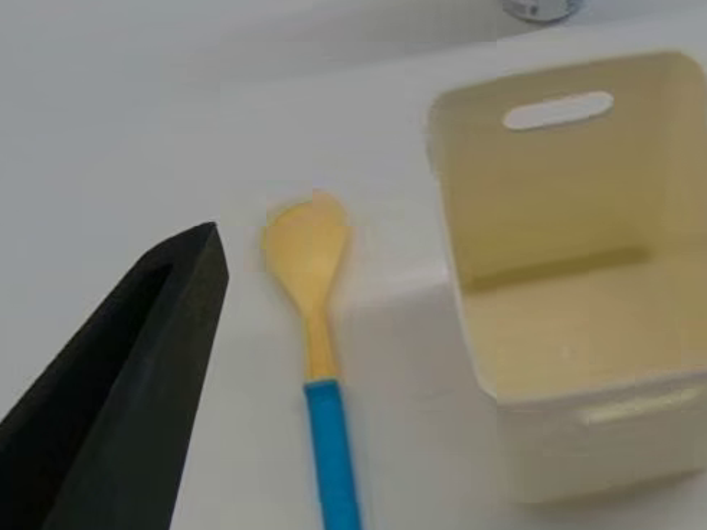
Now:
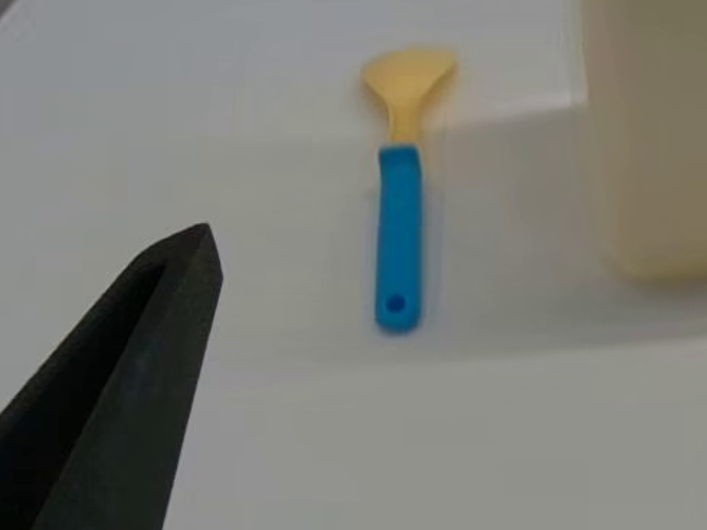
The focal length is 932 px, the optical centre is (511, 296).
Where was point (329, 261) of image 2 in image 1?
[275, 494]
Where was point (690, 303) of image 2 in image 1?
out of view
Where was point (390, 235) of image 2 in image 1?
[327, 479]
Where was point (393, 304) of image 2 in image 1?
out of view
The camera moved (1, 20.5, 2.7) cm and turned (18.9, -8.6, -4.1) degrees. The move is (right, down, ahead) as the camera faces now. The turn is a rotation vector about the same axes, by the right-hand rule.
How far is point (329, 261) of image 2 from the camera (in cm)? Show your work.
Same point in image 1: (275, 494)
Lens distortion: small
With the camera's turn undone = (275, 494) rotated by (-18.9, 8.6, 4.1) degrees = (373, 826)
Parallax in y = 826 − 261 = 565 px
Pixels from centre = 826 − 296 = 530 px
Depth = (focal length × move down − pixels from centre × move ahead) ÷ parallax = (932 × 20.5 − 530 × 2.7) ÷ 565 = (19106 − 1431) ÷ 565 = 17675 ÷ 565 = 31.3 cm
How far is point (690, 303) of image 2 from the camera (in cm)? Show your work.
Same point in image 1: out of view, so can't triangulate
Depth by eye ≈ 27.9 cm
